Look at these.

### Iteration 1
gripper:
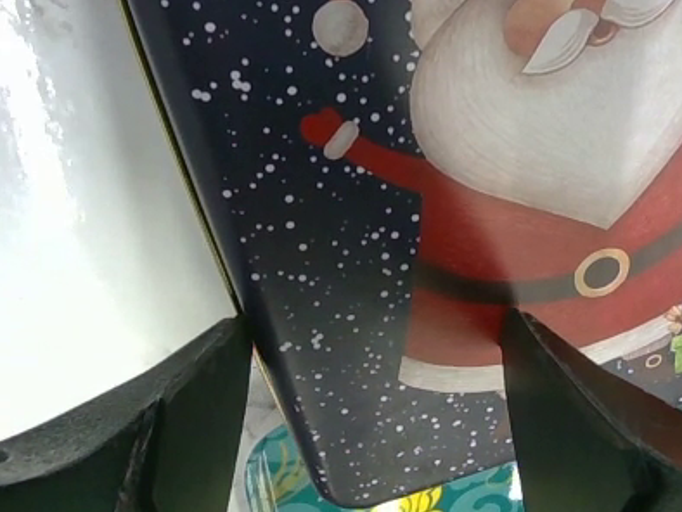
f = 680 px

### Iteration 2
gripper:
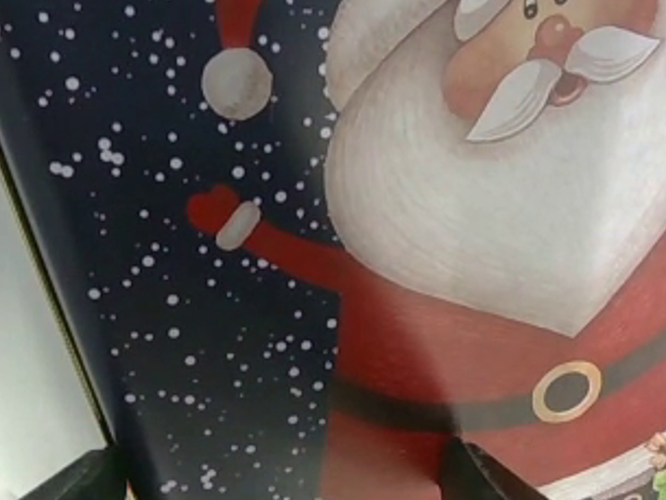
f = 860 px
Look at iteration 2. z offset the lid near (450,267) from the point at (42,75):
2.8 cm.
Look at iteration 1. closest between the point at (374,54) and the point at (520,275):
The point at (374,54).
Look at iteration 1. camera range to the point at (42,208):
17.5 cm.
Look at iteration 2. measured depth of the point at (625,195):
13.7 cm.
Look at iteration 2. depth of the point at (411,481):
14.7 cm.
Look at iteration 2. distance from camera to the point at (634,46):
12.8 cm.
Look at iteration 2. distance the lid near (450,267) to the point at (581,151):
2.6 cm.
